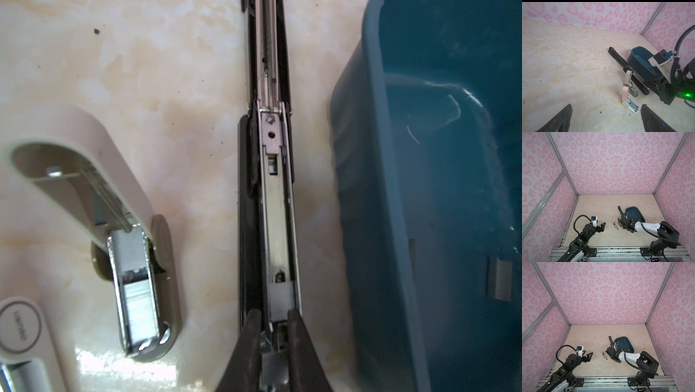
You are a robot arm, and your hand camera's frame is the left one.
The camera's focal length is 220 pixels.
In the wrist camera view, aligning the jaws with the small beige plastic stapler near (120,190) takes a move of 5.3 cm left and 5.5 cm up.
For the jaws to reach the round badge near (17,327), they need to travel 10.9 cm left, 0.2 cm down and 0.0 cm back.
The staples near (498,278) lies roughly 17.5 cm from the fingertips.
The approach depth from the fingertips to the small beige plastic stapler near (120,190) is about 0.9 cm.
